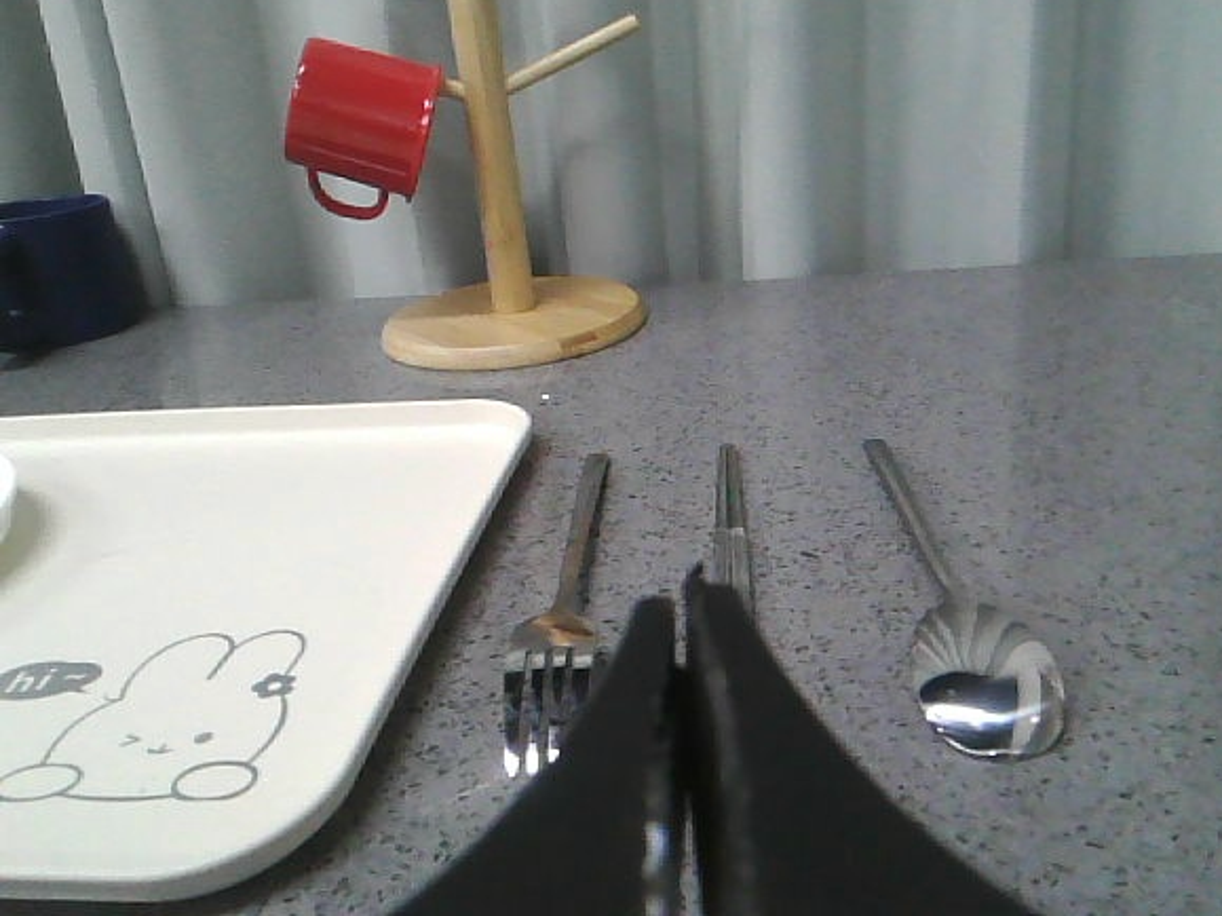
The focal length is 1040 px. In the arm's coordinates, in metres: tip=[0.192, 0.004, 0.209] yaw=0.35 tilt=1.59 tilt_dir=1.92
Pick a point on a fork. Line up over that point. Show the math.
Fork: pixel (554, 632)
Going straight down, the gripper lands: below the picture
Error right in the picture ≈ -0.043 m
Error up in the picture ≈ 0.144 m
Picture right, in the arm's axes = (cos(yaw), sin(yaw)) = (cos(0.35), sin(0.35)) = (0.939, 0.343)
Picture up, in the arm's axes = (-sin(yaw), cos(yaw)) = (-0.343, 0.939)
Move = error right * picture right + error up * picture up = -0.043 * (0.939, 0.343) + 0.144 * (-0.343, 0.939) = (-0.090, 0.120) m
Goal = tip + move = (0.192, 0.004) + (-0.090, 0.120) = (0.102, 0.124) m
Distance to move = sqrt((-0.090)^2 + 0.120^2) = 0.150 m
Lined up before moving (within 0.02 m)? 0.150 >= 0.02, so no
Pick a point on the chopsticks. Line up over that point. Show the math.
Chopsticks: pixel (729, 513)
Going straight down, the gripper lands: below the picture
Error right in the picture ≈ 0.008 m
Error up in the picture ≈ 0.232 m
Picture right, in the arm's axes = (cos(yaw), sin(yaw)) = (cos(0.35), sin(0.35)) = (0.939, 0.343)
Picture up, in the arm's axes = (-sin(yaw), cos(yaw)) = (-0.343, 0.939)
Move = error right * picture right + error up * picture up = 0.008 * (0.939, 0.343) + 0.232 * (-0.343, 0.939) = (-0.072, 0.221) m
Goal = tip + move = (0.192, 0.004) + (-0.072, 0.221) = (0.120, 0.225) m
Distance to move = sqrt((-0.072)^2 + 0.221^2) = 0.232 m
Lined up before moving (within 0.02 m)? 0.232 >= 0.02, so no
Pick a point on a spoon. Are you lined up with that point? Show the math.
Spoon: pixel (963, 632)
Going straight down, the gripper lands: below the picture
Error right in the picture ≈ 0.066 m
Error up in the picture ≈ 0.144 m
Picture right, in the arm's axes = (cos(yaw), sin(yaw)) = (cos(0.35), sin(0.35)) = (0.939, 0.343)
Picture up, in the arm's axes = (-sin(yaw), cos(yaw)) = (-0.343, 0.939)
Move = error right * picture right + error up * picture up = 0.066 * (0.939, 0.343) + 0.144 * (-0.343, 0.939) = (0.013, 0.158) m
Goal = tip + move = (0.192, 0.004) + (0.013, 0.158) = (0.205, 0.162) m
Distance to move = sqrt(0.013^2 + 0.158^2) = 0.159 m
Lined up (within 0.02 m)? 0.159 >= 0.02, so no
